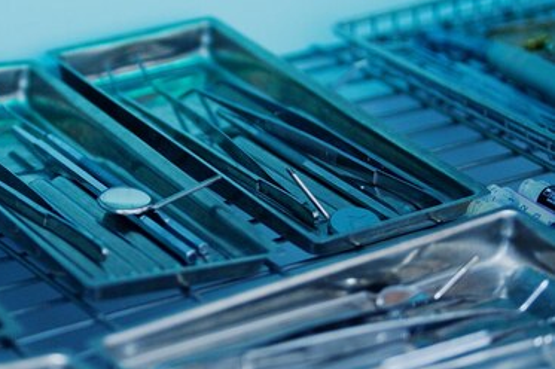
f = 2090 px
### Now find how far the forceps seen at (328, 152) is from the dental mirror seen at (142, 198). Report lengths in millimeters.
Roughly 97 millimeters.

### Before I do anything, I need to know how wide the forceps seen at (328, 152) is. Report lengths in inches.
It measures about 0.5 inches.

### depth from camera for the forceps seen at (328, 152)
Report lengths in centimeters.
I'd estimate 86.5 centimeters.

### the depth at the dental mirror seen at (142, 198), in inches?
I'd say 32.0 inches.

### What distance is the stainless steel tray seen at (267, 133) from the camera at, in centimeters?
Roughly 88.6 centimeters from the viewpoint.

